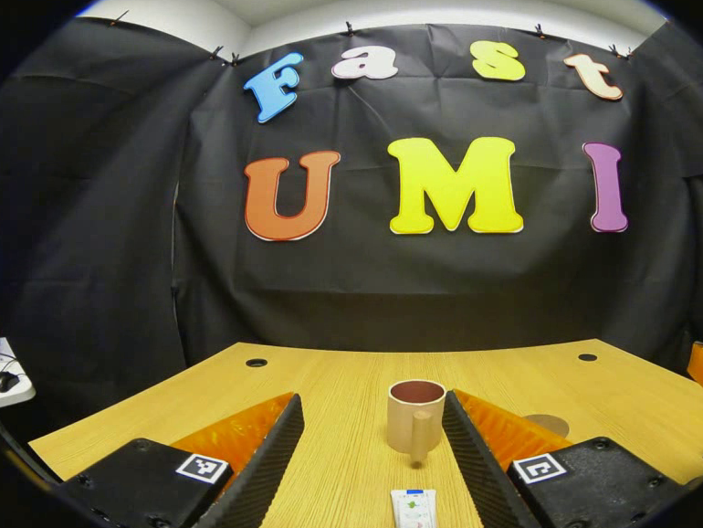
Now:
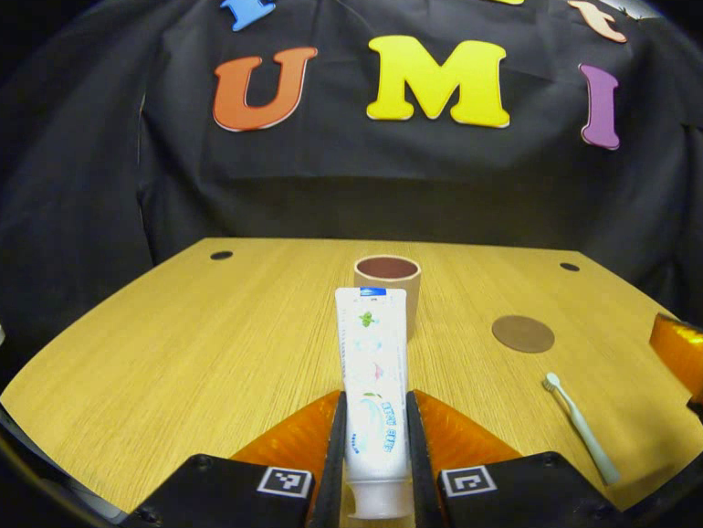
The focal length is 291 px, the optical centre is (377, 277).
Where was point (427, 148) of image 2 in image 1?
[448, 261]
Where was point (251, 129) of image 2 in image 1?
[282, 240]
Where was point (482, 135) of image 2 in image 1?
[498, 242]
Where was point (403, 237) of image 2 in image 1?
[429, 349]
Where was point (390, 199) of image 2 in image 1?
[416, 312]
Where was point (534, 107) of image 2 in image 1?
[545, 203]
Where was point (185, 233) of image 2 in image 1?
[220, 336]
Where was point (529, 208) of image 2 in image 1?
[547, 307]
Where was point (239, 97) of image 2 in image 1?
[269, 203]
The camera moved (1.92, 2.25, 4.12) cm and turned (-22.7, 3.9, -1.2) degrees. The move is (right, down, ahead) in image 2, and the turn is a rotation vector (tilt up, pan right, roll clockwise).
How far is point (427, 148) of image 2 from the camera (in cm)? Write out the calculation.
Match in image 1: (448, 261)
Lens distortion: too large to triangulate
Depth: about 60.6 cm
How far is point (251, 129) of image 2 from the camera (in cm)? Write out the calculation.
Match in image 1: (282, 240)
Lens distortion: too large to triangulate
Depth: about 59.6 cm
